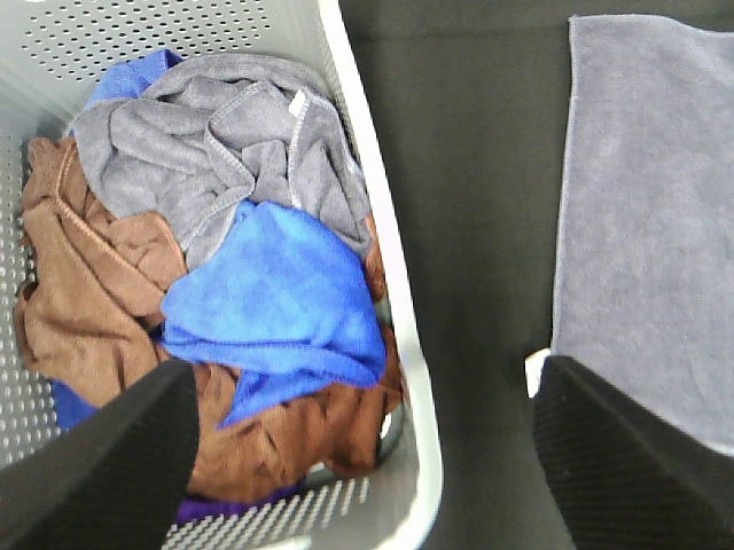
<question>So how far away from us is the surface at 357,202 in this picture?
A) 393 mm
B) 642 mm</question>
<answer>A)</answer>
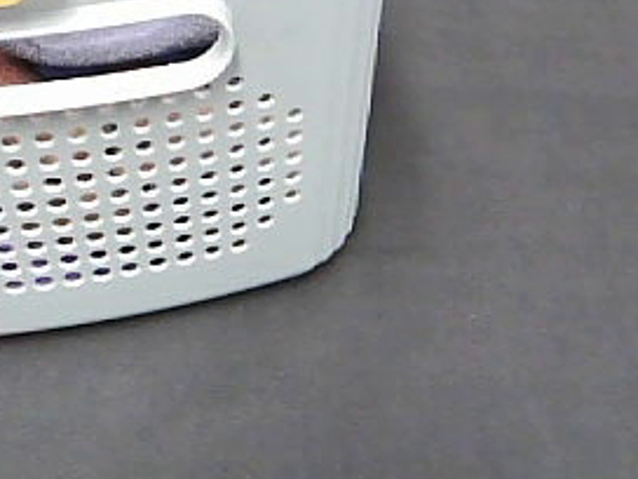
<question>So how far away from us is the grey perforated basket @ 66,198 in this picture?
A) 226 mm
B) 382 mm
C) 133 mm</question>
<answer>B)</answer>
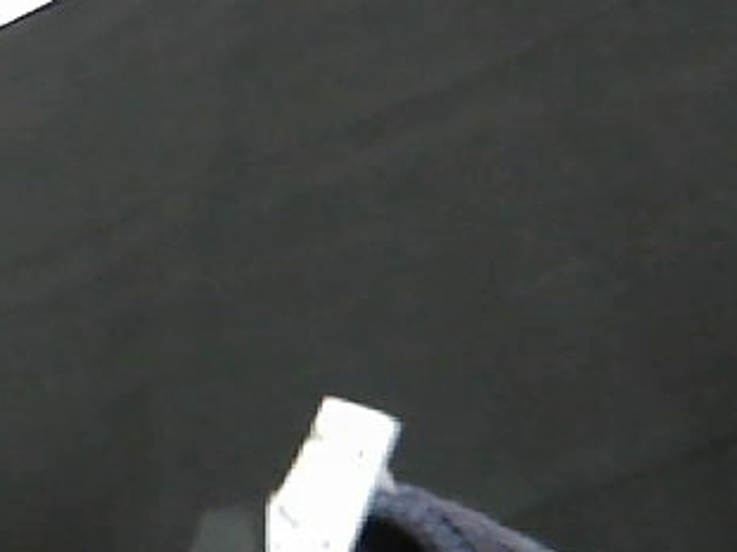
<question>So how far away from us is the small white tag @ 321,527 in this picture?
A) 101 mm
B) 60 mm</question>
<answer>A)</answer>
